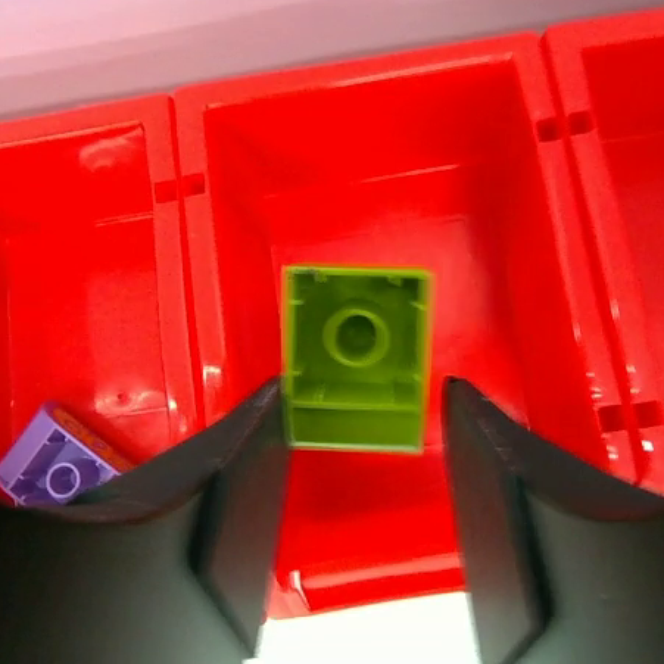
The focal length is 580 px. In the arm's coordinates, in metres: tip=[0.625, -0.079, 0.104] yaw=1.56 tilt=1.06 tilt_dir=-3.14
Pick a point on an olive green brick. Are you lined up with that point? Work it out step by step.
Olive green brick: at (358, 357)
Where the gripper would land, going straight down: (366, 389)
Offset right in the image ≈ -0.001 m
Offset up in the image ≈ 0.008 m
Image right, in the arm's axes = (cos(yaw), sin(yaw)) = (cos(1.56), sin(1.56)) = (0.011, 1.000)
Image up, in the arm's axes = (-sin(yaw), cos(yaw)) = (-1.000, 0.011)
Move = offset right × image right + offset up × image up = -0.001 × (0.011, 1.000) + 0.008 × (-1.000, 0.011) = (-0.008, -0.001) m
Target = tip + move = (0.625, -0.079) + (-0.008, -0.001) = (0.617, -0.080) m
Length of the move = √((-0.008)² + (-0.001)²) = 0.008 m
Lined up (within 0.02 m)? 0.008 < 0.02, so yes
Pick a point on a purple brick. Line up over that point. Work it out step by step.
Purple brick: at (59, 474)
Where the gripper would land, going straight down: (366, 389)
Offset right in the image ≈ -0.124 m
Offset up in the image ≈ -0.027 m
Image right, in the arm's axes = (cos(yaw), sin(yaw)) = (cos(1.56), sin(1.56)) = (0.011, 1.000)
Image up, in the arm's axes = (-sin(yaw), cos(yaw)) = (-1.000, 0.011)
Move = offset right × image right + offset up × image up = -0.124 × (0.011, 1.000) + (-0.027) × (-1.000, 0.011) = (0.026, -0.124) m
Target = tip + move = (0.625, -0.079) + (0.026, -0.124) = (0.651, -0.203) m
Length of the move = √(0.026² + (-0.124)²) = 0.127 m
Lined up before moving (within 0.02 m)? 0.127 ≥ 0.02, so no
